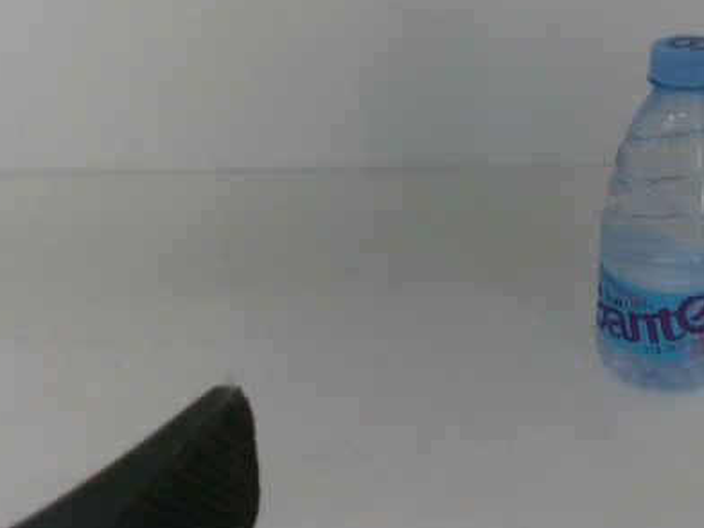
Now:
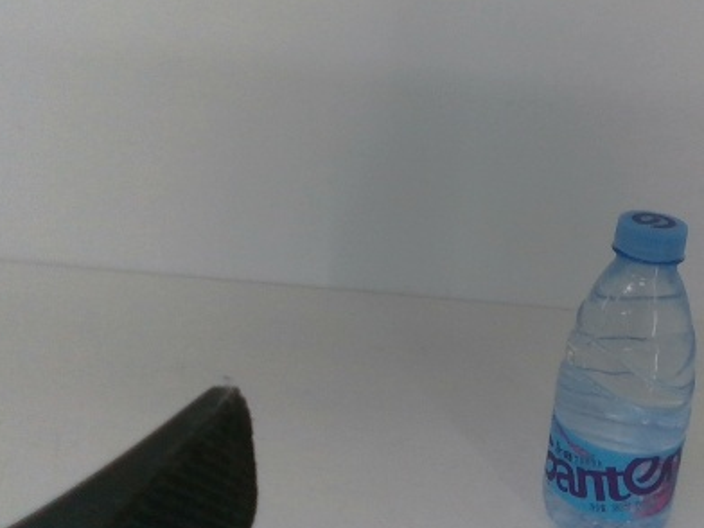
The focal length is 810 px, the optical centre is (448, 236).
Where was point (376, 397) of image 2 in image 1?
[421, 269]
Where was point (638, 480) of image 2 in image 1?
[692, 319]
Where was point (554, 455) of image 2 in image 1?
[604, 303]
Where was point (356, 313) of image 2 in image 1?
[393, 190]
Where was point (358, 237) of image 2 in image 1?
[386, 113]
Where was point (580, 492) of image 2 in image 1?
[634, 337]
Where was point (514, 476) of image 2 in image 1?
[567, 330]
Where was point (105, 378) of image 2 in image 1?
[153, 276]
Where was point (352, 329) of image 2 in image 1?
[391, 206]
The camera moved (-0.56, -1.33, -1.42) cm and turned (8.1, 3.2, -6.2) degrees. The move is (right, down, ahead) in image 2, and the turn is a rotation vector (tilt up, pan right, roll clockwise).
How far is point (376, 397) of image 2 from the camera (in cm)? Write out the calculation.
Same point in image 1: (421, 269)
Lens distortion: small
With the camera's turn undone = (421, 269) rotated by (-8.1, -3.2, 6.2) degrees = (365, 380)
Parallax in y = 380 - 397 = -17 px
Pixels from centre = 380 - 236 = 144 px
Depth = (focal length * move down - pixels from centre * move ahead) / parallax = (810 * (-1.33) - 144 * (-1.42)) / (-17) = (-1077.3 - (-204.48)) / (-17) = -872.82 / (-17) = 51.3 cm
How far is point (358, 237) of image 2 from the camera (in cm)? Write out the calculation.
Same point in image 1: (386, 113)
Lens distortion: small
With the camera's turn undone = (386, 113) rotated by (-8.1, -3.2, 6.2) degrees = (349, 220)
Parallax in y = 220 - 237 = -17 px
Pixels from centre = 220 - 236 = -16 px
Depth = (focal length * move down - pixels from centre * move ahead) / parallax = (810 * (-1.33) - (-16) * (-1.42)) / (-17) = (-1077.3 - 22.72) / (-17) = -1100.02 / (-17) = 64.7 cm
